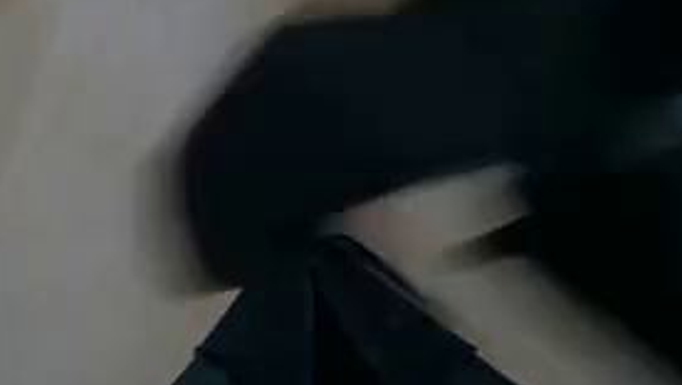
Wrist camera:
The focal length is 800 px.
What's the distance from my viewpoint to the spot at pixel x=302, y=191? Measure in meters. 0.100 m.
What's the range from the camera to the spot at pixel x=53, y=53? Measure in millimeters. 275 mm.
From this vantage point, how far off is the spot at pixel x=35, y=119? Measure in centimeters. 25.3 cm.
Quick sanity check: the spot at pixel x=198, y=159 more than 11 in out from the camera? No.
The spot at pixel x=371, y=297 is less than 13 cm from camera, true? Yes.
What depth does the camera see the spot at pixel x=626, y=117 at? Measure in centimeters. 13.2 cm.
